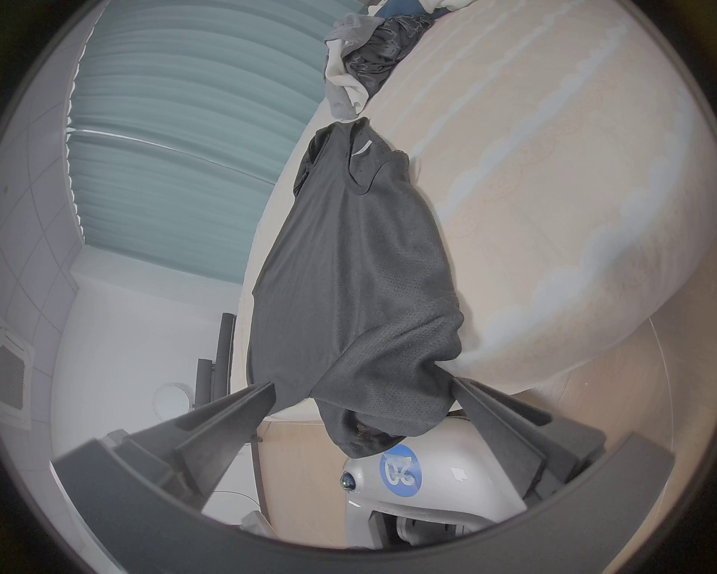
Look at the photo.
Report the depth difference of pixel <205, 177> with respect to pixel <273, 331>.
~0.918 metres

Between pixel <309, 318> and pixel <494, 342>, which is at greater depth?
Pixel <309, 318>

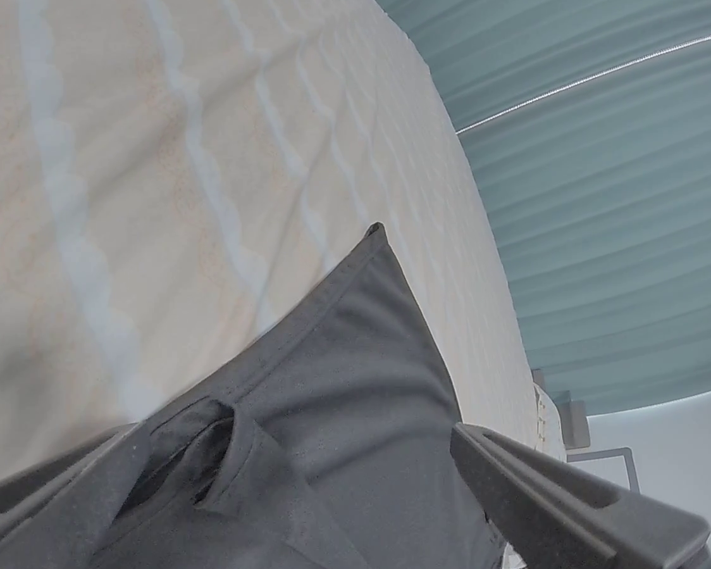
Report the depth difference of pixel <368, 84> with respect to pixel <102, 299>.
~0.317 metres

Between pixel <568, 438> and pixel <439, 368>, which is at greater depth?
Pixel <568, 438>

